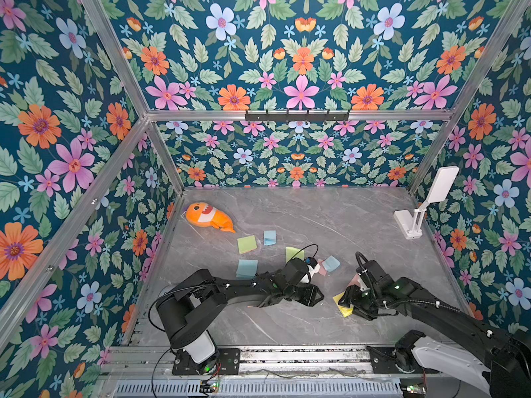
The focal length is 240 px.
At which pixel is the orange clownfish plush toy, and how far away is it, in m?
(200, 214), 1.009 m
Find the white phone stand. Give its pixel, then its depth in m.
(411, 225), 1.009 m
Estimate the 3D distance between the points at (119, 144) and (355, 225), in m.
0.966
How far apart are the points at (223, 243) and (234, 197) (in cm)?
26.7
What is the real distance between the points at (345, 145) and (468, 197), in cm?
51.0
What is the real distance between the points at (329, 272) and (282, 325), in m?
0.260
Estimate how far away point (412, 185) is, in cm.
122.3
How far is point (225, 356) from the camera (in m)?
0.760
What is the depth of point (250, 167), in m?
1.172
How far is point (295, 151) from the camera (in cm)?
111.1
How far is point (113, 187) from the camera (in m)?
0.809
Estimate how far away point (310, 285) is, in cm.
76.3
